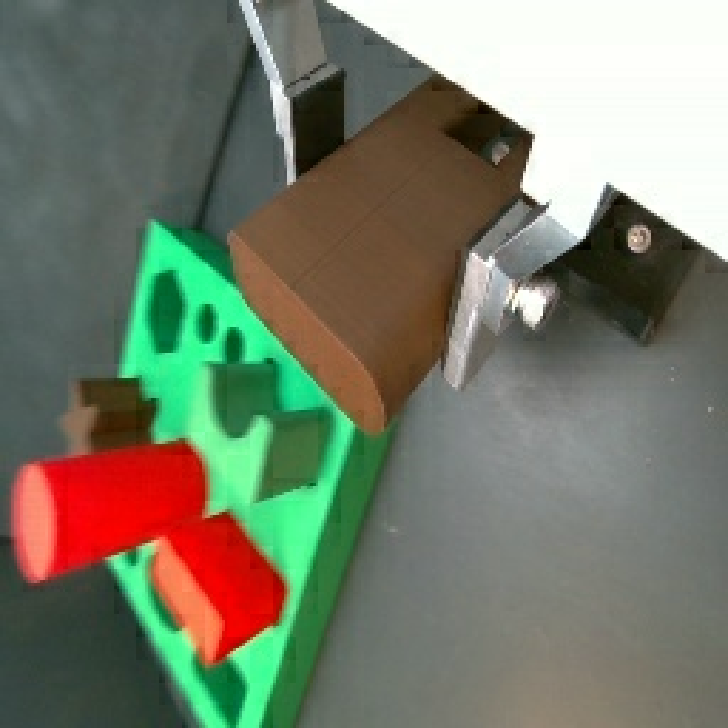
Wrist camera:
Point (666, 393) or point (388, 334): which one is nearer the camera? point (388, 334)
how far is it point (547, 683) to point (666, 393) ~130 mm
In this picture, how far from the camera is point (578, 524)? ~231 mm
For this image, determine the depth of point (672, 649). ~208 mm
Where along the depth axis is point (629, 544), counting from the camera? ~218 mm
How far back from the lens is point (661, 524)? ~211 mm
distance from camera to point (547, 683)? ~239 mm
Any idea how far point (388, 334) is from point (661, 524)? ~175 mm
